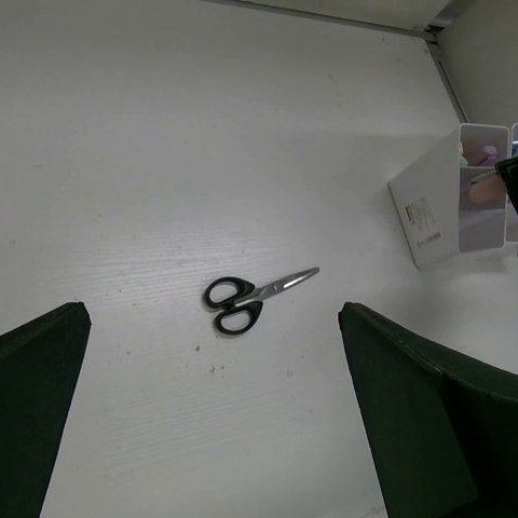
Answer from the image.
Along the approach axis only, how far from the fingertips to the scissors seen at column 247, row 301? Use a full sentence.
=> Along the gripper's pointing direction, the scissors seen at column 247, row 301 lie ahead of the fingertips by 18.4 cm.
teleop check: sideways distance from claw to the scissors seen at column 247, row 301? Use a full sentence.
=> To line the gripper up with the scissors seen at column 247, row 301, it needs to move 2.5 cm right.
